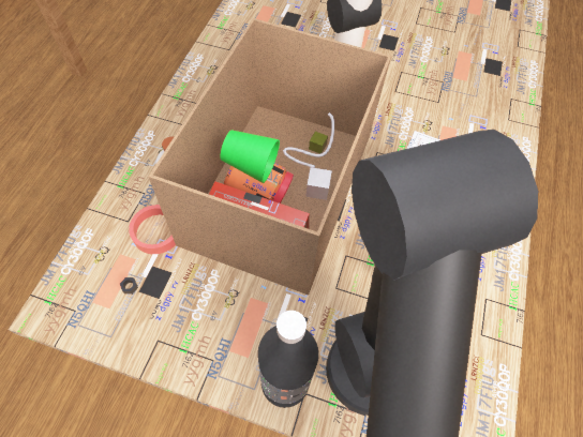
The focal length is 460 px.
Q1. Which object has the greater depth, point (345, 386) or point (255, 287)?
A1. Point (255, 287) is the more distant one.

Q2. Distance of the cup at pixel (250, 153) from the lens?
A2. 73.7 cm, roughly.

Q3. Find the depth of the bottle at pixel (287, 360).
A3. Roughly 52.6 cm.

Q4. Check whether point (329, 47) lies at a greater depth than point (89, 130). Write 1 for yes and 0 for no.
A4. 0

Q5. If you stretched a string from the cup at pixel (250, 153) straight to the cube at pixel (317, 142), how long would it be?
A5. Around 24.1 cm.

